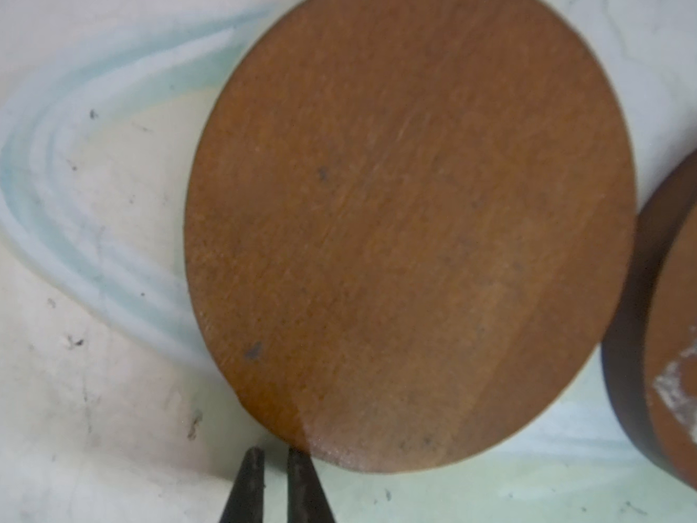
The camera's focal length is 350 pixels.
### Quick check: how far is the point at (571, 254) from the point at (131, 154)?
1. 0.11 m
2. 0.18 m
1

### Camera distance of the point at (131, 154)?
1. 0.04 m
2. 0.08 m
2

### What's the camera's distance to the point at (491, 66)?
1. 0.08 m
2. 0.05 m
1

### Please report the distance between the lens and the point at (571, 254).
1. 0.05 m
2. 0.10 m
2

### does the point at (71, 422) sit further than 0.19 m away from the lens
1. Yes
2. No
2

